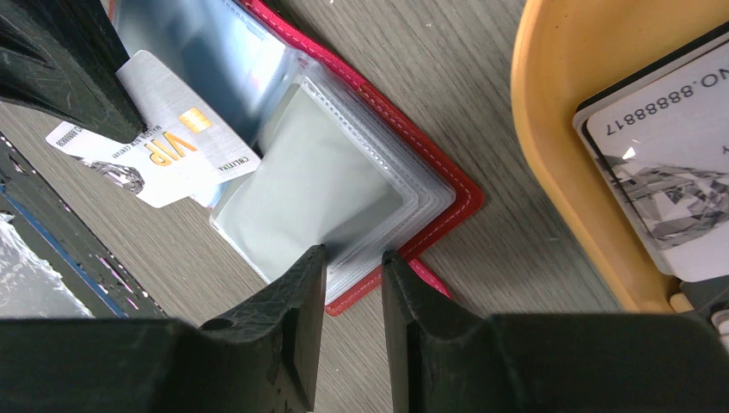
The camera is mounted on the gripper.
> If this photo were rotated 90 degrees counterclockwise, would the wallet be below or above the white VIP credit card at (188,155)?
above
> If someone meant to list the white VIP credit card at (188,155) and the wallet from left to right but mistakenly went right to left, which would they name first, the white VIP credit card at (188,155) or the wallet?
the wallet
